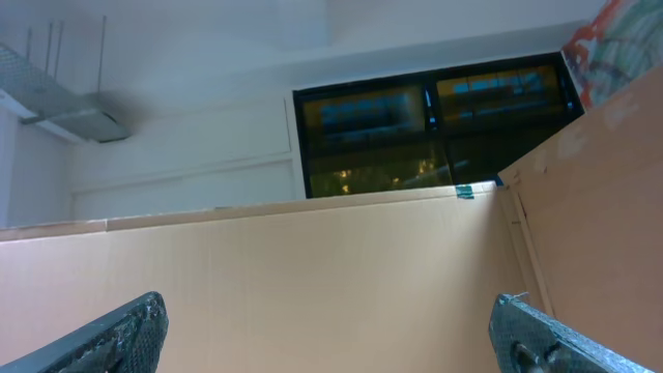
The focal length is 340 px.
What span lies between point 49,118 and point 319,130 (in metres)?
1.981

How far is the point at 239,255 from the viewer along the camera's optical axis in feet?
2.923

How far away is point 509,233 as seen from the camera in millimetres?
937

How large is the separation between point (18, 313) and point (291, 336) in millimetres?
685

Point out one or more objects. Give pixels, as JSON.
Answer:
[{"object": "dark window", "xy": [435, 118]}]

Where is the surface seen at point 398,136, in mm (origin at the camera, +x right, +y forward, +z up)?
(595, 2853, 423)

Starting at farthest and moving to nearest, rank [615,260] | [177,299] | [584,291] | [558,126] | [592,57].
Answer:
1. [558,126]
2. [592,57]
3. [177,299]
4. [584,291]
5. [615,260]

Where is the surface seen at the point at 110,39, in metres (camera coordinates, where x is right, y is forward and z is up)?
(-1.656, 2.528, 1.112)

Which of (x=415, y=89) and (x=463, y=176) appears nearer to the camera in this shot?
(x=463, y=176)

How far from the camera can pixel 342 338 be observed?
2.752ft

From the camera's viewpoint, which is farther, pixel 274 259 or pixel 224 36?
pixel 224 36

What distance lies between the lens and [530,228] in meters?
0.882

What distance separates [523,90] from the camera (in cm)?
290.3

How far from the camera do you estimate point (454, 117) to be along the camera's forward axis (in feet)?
9.379

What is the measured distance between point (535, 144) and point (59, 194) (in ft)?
12.683

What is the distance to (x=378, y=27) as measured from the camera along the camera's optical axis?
8.284 feet

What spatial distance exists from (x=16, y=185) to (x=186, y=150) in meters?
1.130

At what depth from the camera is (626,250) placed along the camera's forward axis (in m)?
0.624
